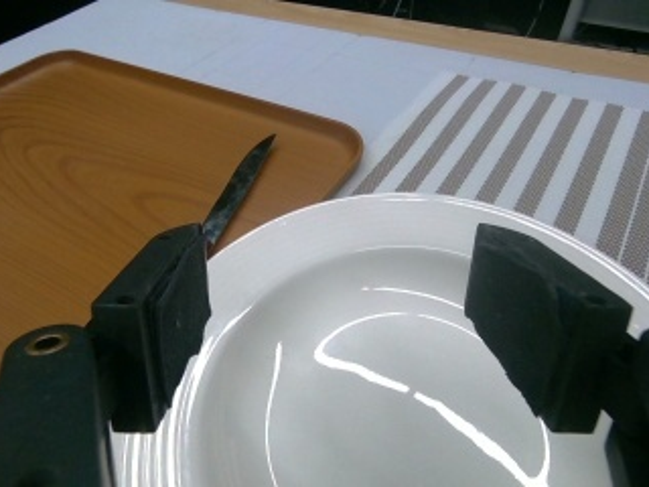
Question: what depth is pixel (43, 185) at
(a) 628 mm
(b) 70 mm
(c) 302 mm
(d) 145 mm
Answer: (c) 302 mm

Question: Pixel (503, 272) — depth?
(a) 90 mm
(b) 157 mm
Answer: (a) 90 mm

Question: Camera distance of pixel (254, 238)?
(a) 115 mm
(b) 211 mm
Answer: (b) 211 mm

